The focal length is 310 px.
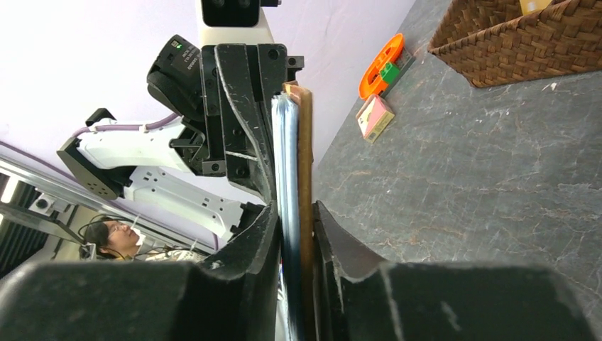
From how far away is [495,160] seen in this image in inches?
11.56

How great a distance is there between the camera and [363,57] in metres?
0.81

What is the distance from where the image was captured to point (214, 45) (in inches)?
8.65

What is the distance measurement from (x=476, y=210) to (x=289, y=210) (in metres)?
0.25

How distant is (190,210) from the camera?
0.52 m

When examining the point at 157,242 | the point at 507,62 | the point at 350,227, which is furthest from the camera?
the point at 157,242

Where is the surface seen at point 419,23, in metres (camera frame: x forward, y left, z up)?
(0.632, -0.250, 0.306)

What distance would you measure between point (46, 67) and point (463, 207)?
0.91 metres

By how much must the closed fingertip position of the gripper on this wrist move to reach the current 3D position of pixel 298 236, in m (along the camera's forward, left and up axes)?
(-0.044, -0.001, -0.006)

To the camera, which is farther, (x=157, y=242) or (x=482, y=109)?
(x=157, y=242)

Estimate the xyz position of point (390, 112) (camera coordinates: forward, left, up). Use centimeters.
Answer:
(53.5, -15.8, 10.3)

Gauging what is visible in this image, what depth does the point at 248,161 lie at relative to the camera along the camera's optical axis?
0.738 ft

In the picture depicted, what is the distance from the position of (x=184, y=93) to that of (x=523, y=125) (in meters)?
0.32

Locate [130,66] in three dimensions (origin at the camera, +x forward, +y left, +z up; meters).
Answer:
(0.742, 0.412, 0.256)

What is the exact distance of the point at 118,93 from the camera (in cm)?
75.6

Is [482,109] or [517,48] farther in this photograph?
[482,109]

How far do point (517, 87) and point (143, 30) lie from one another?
76.5 centimetres

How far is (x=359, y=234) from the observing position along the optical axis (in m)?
0.45

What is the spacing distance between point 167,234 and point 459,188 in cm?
77.8

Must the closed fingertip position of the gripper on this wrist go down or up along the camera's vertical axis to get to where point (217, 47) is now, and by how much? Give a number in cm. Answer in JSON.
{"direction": "up", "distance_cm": 10.2}

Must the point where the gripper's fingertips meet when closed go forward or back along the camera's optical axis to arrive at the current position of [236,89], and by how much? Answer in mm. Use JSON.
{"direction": "forward", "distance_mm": 56}

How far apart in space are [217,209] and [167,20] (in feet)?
1.63

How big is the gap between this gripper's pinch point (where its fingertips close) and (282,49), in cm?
12.7

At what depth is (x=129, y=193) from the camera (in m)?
0.50

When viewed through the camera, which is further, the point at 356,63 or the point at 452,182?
the point at 356,63

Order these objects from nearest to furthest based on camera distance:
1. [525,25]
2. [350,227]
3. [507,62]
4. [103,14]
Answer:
[525,25], [507,62], [350,227], [103,14]

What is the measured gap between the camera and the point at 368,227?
1.453 ft
